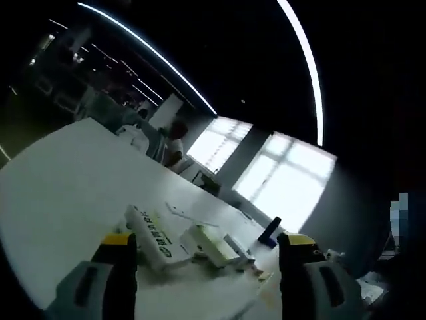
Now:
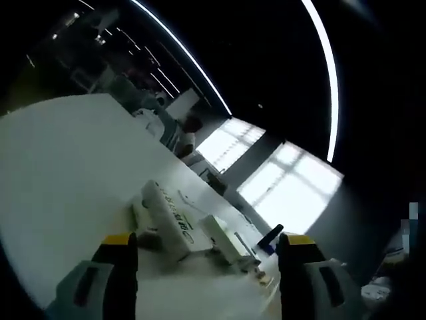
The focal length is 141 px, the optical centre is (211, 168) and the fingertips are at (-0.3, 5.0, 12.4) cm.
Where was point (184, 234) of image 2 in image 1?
[162, 249]
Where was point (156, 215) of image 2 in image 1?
[138, 235]
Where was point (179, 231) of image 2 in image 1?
[156, 248]
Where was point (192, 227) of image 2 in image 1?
[171, 242]
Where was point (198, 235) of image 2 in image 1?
[176, 248]
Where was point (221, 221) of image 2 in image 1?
[208, 228]
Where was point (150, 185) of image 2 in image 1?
[130, 210]
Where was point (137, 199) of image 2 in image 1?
[122, 222]
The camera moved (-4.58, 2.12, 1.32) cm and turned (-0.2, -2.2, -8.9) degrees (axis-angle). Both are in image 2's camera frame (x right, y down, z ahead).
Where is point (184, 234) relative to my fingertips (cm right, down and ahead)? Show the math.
Match in image 1: (162, 249)
Lens distortion: too large to triangulate
Estimated depth: about 15.4 cm
Right of the camera: about -3.1 cm
Down from the camera: about 7.8 cm
Offset = (right, down, depth) - fingertips = (-3.1, 7.8, 15.4) - (-0.3, 5.0, 12.4) = (-2.8, 2.8, 3.0) cm
Between the fingers? no
